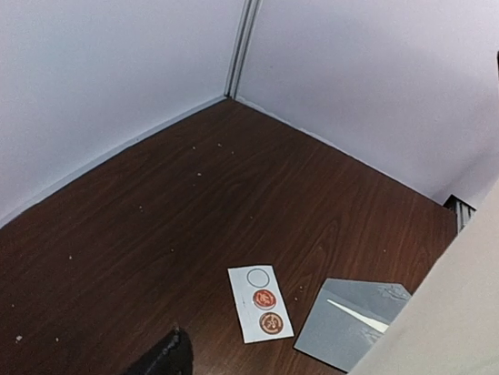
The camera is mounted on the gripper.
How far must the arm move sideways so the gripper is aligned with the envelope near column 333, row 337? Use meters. 0.05 meters right, more or less.
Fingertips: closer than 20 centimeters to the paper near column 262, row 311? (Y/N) N
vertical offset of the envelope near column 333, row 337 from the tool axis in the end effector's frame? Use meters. Move 0.25 meters down.
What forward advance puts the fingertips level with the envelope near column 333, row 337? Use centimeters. Approximately 20 centimeters.
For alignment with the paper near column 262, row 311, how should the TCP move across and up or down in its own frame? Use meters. Shift 0.05 meters left and 0.22 meters down.
